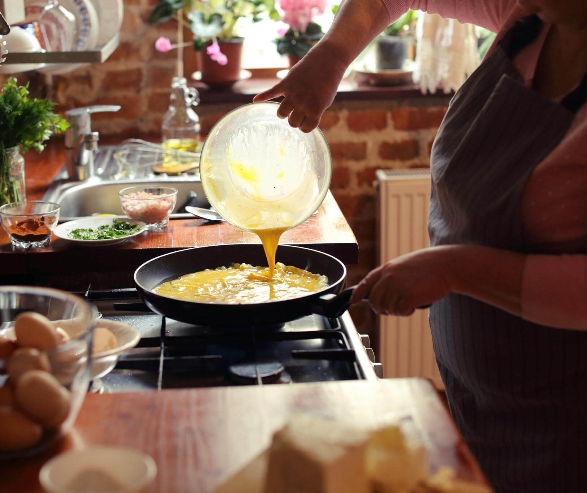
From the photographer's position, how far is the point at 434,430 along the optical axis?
797mm

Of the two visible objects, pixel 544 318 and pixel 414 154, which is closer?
pixel 544 318

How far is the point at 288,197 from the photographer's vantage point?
1.47m

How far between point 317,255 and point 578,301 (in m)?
0.60

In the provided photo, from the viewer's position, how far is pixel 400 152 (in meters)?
2.85

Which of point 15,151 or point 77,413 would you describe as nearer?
point 77,413

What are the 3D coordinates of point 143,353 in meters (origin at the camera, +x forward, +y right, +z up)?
(1.13, -0.24, -0.17)

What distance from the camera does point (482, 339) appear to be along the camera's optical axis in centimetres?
117

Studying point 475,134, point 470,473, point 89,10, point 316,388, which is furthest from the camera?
point 89,10

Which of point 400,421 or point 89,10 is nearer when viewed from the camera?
point 400,421

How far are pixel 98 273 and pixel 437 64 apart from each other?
62.4 inches

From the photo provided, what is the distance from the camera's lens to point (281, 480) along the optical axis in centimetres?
66

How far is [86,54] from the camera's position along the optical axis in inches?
71.9

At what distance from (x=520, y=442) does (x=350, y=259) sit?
62cm

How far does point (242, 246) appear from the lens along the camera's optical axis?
1.50 m

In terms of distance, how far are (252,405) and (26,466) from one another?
262 mm

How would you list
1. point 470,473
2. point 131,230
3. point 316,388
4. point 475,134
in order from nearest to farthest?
point 470,473
point 316,388
point 475,134
point 131,230

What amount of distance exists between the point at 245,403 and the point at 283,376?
0.19 meters

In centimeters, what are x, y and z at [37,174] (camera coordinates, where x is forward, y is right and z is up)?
(230, -83, 23)

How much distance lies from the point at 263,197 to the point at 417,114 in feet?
4.95

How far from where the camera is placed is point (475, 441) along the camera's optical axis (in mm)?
1262

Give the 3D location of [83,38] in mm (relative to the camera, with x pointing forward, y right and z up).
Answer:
(2357, -699, 692)

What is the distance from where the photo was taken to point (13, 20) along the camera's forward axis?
176 centimetres
